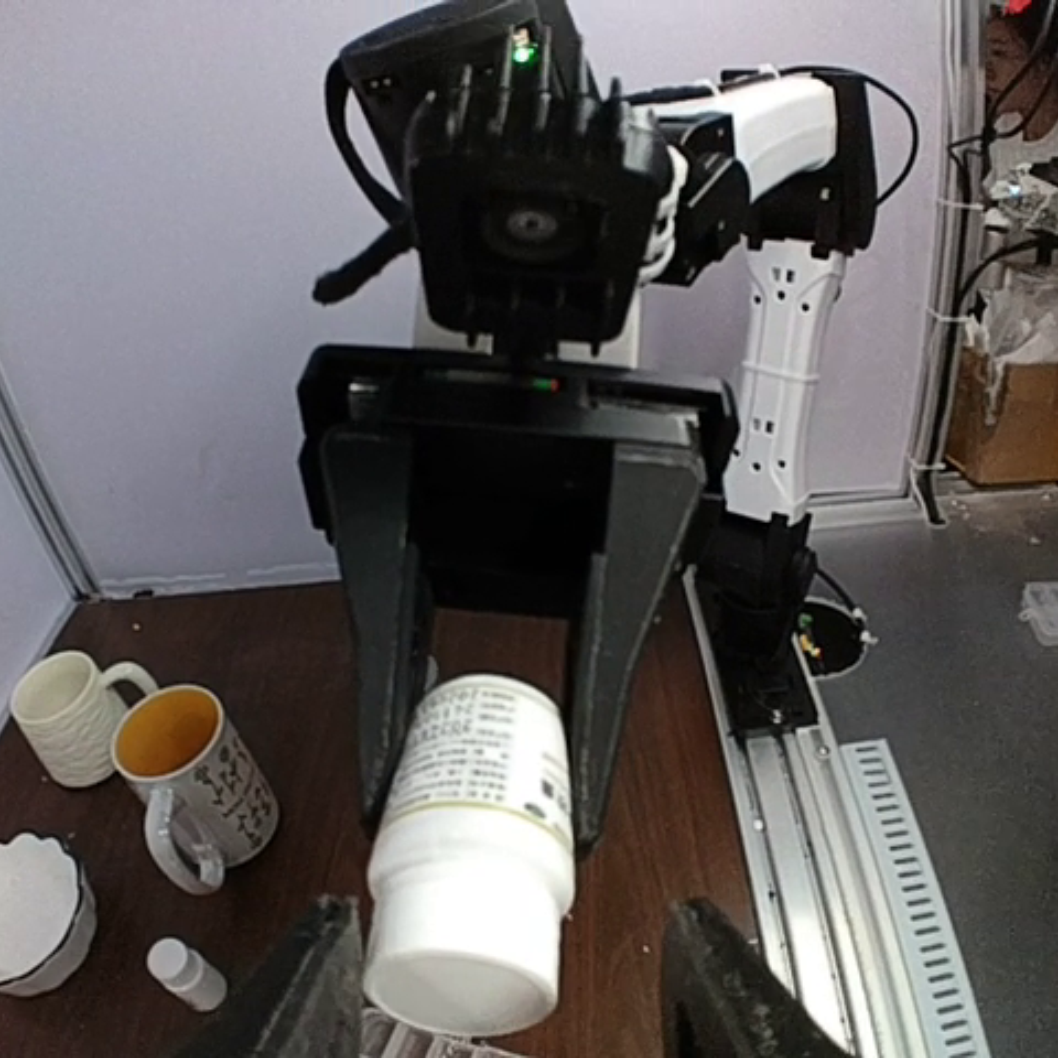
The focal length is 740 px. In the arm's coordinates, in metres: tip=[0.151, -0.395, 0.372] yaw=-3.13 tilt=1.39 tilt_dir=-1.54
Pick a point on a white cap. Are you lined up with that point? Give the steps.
White cap: at (463, 948)
Spot straight below the gripper: (513, 936)
Offset right in the picture ≈ -0.006 m
Offset up in the picture ≈ -0.004 m
Picture right, in the arm's axes = (cos(yaw), sin(yaw)) = (cos(-3.13), sin(-3.13)) = (-1.000, -0.012)
Picture up, in the arm's axes = (-sin(yaw), cos(yaw)) = (0.012, -1.000)
Move = offset right * picture right + offset up * picture up = -0.006 * (-1.000, -0.012) + (-0.004) * (0.012, -1.000) = (0.006, 0.004) m
Goal = tip + move = (0.151, -0.395) + (0.006, 0.004) = (0.157, -0.391) m
Distance to move = sqrt(0.006^2 + 0.004^2) = 0.007 m
Lined up (within 0.02 m)? 0.007 < 0.02, so yes
